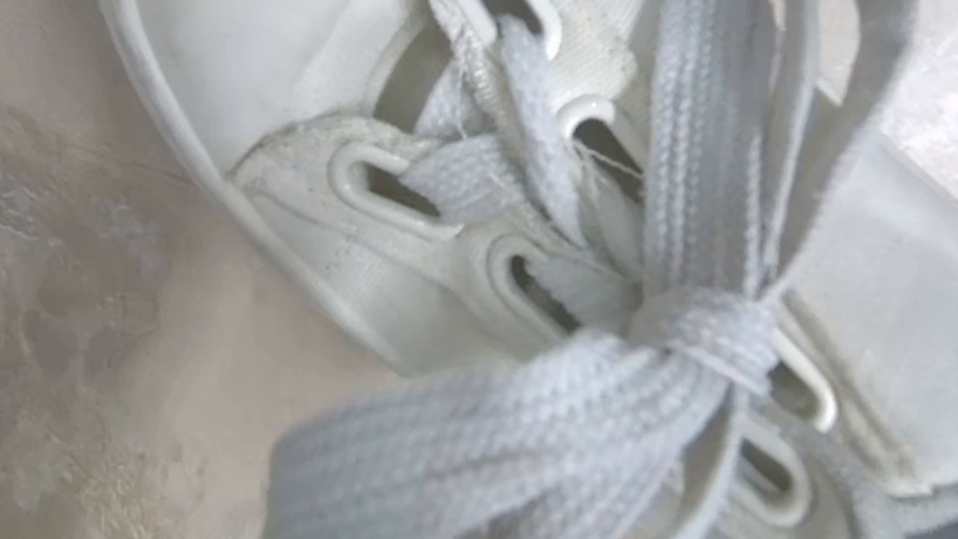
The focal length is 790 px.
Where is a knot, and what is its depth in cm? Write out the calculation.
Position in the image: (719, 328)
Edges: (645, 299), (777, 358)
Size in pixels = √((777 - 645)² + (358 - 299)²) = 145 px
Physical size ≈ 1.7 cm
Depth = focal length · physical size / size in pixels = 790 · 1.7 / 145 = 9.3 cm
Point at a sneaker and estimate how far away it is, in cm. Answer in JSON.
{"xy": [469, 75], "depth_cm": 12.2}
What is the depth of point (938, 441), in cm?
10.9
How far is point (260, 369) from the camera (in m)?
0.189
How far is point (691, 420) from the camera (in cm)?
9.2
